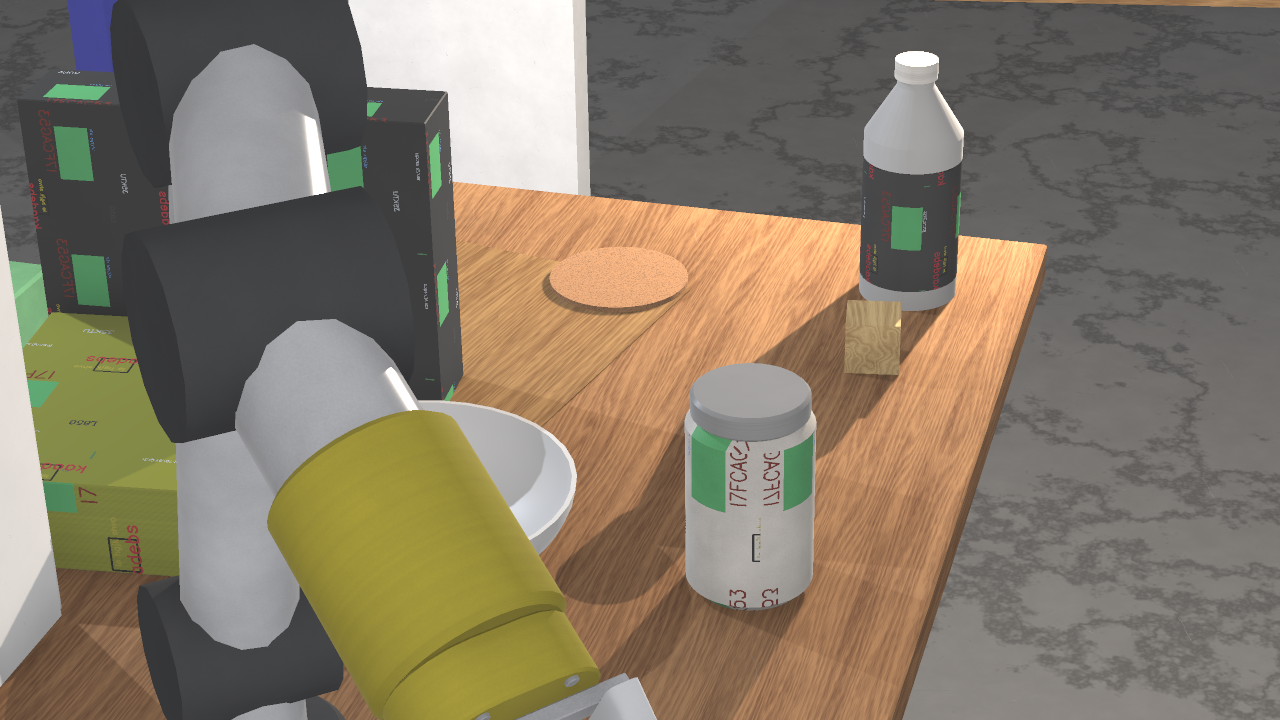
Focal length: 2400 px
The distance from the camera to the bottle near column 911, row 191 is 166 centimetres.
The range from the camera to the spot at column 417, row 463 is 78 centimetres.
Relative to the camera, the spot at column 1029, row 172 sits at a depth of 382 centimetres.
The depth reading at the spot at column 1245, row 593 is 275 centimetres.
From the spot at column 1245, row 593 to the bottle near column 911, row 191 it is 126 centimetres.
